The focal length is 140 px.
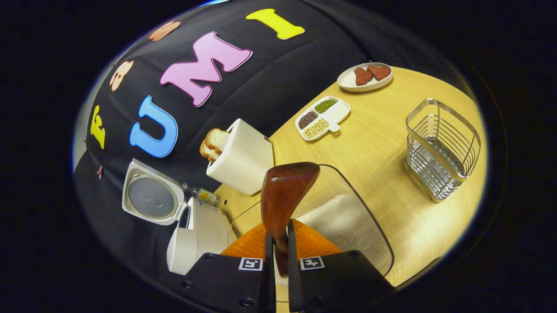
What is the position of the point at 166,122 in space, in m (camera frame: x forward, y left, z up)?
(0.494, 0.543, 0.204)

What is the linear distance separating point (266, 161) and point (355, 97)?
1.080 ft

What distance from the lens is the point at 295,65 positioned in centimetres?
46.4

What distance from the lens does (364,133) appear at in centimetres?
24.8

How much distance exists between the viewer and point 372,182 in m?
0.186

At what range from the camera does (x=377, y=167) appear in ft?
0.631

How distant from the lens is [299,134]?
0.420m

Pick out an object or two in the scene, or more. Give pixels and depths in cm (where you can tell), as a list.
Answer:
- wooden spoon [285, 195]: 8.5 cm
- wire basket [441, 148]
- tabletop [383, 143]: 20.1 cm

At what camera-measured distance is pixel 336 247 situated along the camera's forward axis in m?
0.079

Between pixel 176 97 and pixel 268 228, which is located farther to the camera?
pixel 176 97

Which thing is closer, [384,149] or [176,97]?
[384,149]

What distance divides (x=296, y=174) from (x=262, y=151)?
322mm

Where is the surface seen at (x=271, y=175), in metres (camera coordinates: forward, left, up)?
(0.084, 0.004, -0.011)

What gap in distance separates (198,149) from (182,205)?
0.340 m

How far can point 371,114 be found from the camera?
250 millimetres

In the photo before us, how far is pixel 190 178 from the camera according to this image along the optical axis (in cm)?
65.6

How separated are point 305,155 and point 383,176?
0.677 feet

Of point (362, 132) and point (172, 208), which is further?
point (172, 208)
